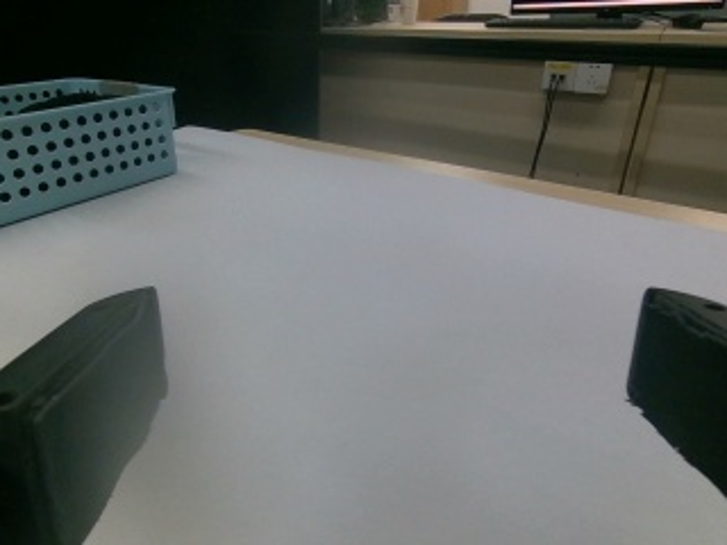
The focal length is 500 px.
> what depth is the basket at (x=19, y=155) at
About 0.379 m
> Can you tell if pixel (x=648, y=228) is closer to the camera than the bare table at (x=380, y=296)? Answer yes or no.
No
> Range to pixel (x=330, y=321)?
About 0.278 m
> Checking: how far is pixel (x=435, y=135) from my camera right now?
About 1.629 m
